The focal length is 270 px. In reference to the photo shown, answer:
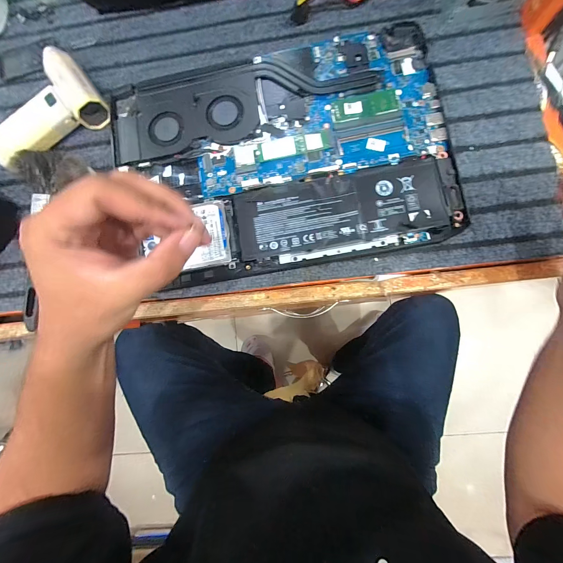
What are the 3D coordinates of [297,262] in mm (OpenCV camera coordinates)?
(17, -20, 283)

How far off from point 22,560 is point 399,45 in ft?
1.883

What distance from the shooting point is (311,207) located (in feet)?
0.905

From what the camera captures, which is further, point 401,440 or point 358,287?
point 401,440

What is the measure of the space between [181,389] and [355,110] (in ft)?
1.647

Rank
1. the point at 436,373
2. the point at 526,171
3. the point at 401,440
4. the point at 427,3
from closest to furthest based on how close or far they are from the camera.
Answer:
the point at 526,171, the point at 427,3, the point at 401,440, the point at 436,373

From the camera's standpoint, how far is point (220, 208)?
28.9 centimetres

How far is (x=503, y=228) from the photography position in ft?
0.918

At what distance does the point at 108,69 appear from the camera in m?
0.343

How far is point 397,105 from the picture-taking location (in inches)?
11.32

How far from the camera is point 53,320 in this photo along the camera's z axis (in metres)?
0.168

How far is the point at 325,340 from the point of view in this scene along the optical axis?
1.030 meters

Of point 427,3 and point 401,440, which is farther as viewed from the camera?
point 401,440

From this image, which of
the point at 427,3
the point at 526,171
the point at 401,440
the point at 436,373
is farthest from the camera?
the point at 436,373

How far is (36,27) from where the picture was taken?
36.1cm

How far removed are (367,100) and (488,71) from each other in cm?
14.7

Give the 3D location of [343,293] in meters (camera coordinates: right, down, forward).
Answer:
(0.067, 0.013, 0.290)

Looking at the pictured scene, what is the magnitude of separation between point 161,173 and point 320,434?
38.7 cm

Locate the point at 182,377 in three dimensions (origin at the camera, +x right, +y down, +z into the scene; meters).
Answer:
(-0.183, 0.177, 0.489)

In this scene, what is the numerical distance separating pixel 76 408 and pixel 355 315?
3.066 feet

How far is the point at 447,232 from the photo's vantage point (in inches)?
10.93

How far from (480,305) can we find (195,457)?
110.1cm

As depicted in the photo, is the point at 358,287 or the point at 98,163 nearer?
the point at 358,287
